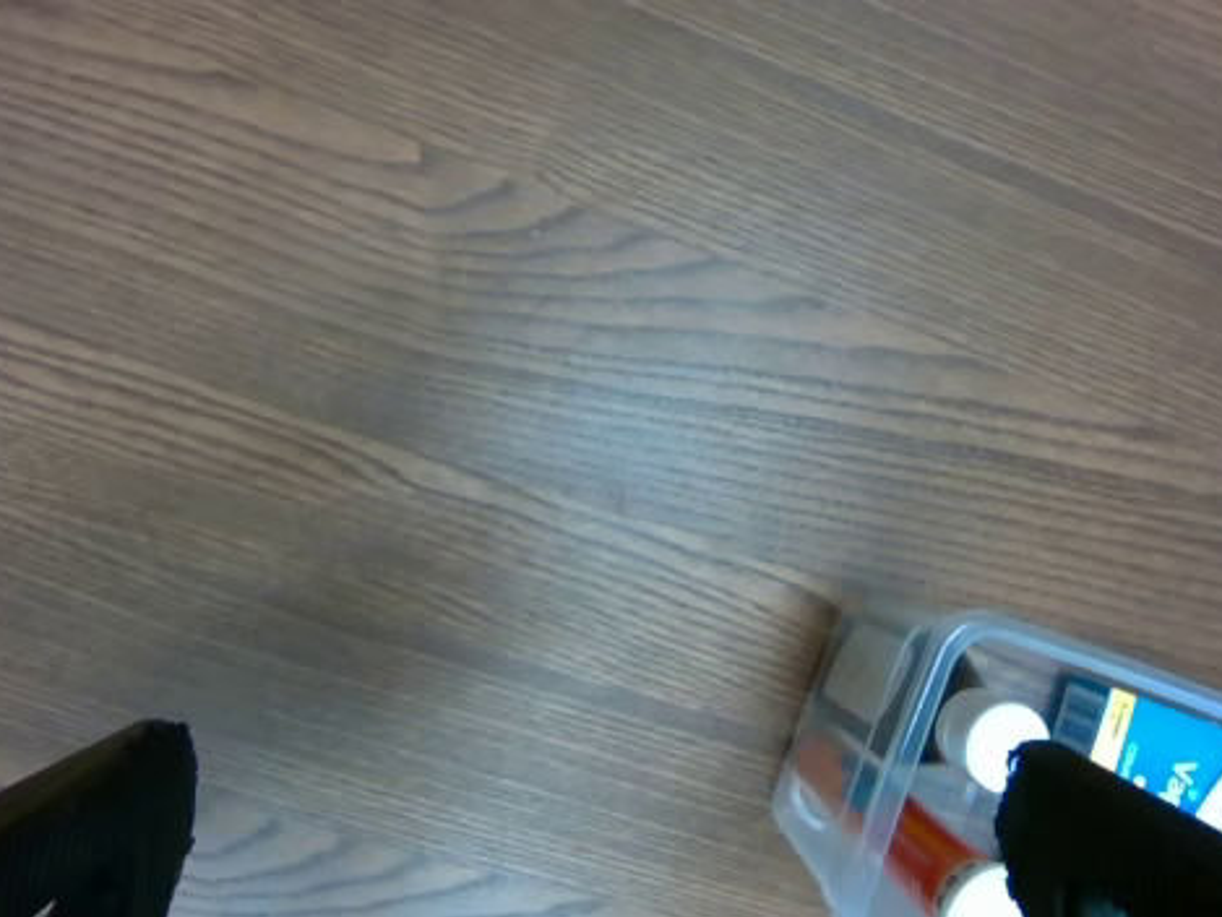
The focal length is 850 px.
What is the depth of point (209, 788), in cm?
34.1
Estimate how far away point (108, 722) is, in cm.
33.4
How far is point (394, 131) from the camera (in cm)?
34.7
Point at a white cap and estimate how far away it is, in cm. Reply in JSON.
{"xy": [983, 728], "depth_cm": 26.8}
